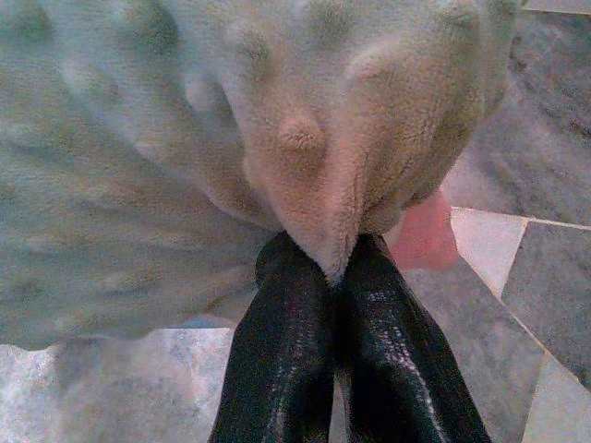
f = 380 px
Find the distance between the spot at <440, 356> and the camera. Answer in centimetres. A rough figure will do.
~6 cm
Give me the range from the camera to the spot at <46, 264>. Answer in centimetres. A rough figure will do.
~10 cm
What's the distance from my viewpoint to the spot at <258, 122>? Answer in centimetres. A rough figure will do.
~7 cm
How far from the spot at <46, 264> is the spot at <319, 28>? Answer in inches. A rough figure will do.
~4 in
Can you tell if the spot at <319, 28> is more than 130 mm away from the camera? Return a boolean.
false
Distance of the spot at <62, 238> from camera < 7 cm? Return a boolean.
false
